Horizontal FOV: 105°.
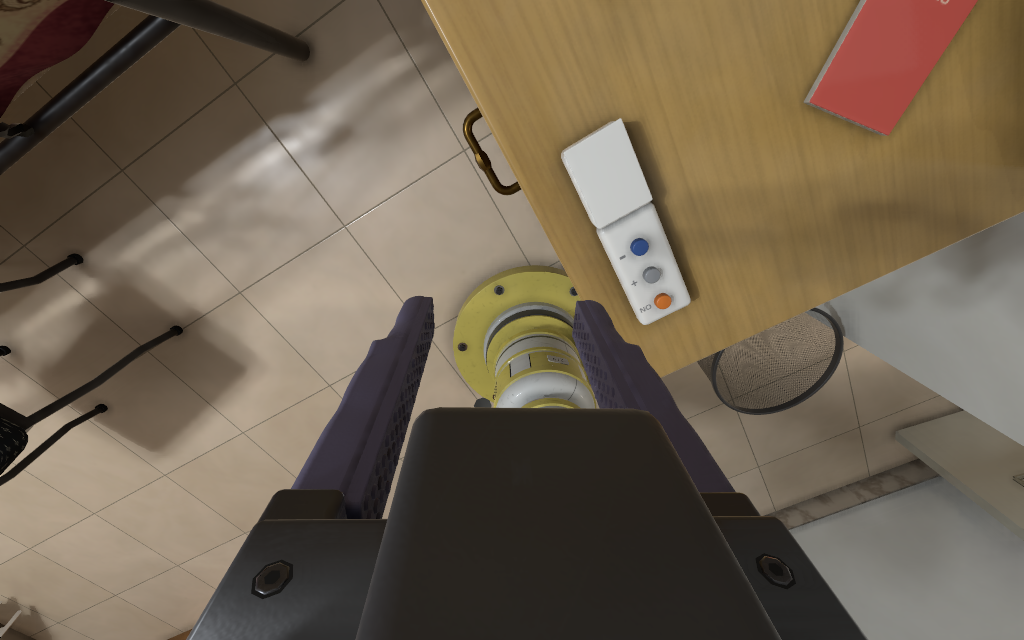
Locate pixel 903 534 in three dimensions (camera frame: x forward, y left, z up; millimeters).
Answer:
(1231, -1211, -664)

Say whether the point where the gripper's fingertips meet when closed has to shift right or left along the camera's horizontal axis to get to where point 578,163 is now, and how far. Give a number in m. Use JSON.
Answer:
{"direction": "right", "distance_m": 0.052}

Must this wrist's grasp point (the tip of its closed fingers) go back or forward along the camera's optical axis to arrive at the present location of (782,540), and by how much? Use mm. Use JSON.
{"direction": "back", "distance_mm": 109}

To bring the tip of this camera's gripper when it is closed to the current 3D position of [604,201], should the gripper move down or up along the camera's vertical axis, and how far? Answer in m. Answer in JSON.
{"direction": "up", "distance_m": 0.090}

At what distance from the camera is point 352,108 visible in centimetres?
82.4

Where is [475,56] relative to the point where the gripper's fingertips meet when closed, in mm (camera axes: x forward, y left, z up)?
(111, 23, 184)

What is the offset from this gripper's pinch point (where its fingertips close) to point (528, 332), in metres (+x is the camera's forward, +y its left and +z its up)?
(0.733, -0.041, -0.030)

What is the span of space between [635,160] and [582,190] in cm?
4.3

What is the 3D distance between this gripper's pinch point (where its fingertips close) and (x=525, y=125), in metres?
0.20

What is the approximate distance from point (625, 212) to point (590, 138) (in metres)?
0.06

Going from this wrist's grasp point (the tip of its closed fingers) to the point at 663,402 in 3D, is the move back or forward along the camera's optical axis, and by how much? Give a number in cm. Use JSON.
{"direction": "back", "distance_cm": 6.4}

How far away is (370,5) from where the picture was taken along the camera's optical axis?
749mm

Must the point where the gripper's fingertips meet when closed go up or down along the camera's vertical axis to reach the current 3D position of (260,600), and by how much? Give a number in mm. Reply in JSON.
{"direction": "down", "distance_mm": 36}

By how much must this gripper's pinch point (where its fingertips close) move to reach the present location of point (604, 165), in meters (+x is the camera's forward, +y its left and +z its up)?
(0.126, -0.072, 0.113)

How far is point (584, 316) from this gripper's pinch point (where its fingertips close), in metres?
0.04

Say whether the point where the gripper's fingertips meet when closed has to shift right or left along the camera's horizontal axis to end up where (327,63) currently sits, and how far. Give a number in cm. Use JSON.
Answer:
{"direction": "left", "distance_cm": 36.2}

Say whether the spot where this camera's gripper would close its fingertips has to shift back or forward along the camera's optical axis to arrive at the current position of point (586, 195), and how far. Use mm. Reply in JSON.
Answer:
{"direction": "forward", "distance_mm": 135}

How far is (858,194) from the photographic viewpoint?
33.4 cm

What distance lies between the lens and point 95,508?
130.1 centimetres

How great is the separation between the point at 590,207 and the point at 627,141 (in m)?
0.05
